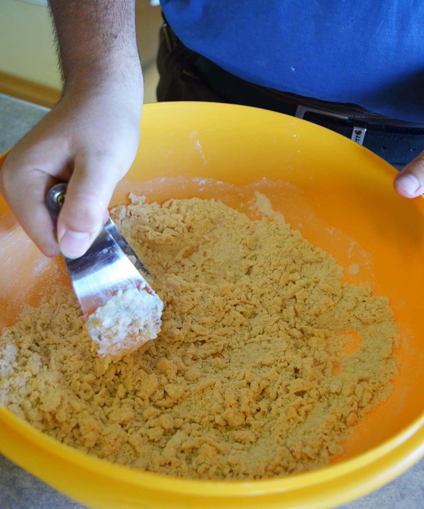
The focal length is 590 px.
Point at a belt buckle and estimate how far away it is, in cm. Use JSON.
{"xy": [355, 128], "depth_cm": 52.6}
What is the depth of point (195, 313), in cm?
46.8
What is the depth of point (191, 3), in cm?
49.0
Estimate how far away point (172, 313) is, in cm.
46.8
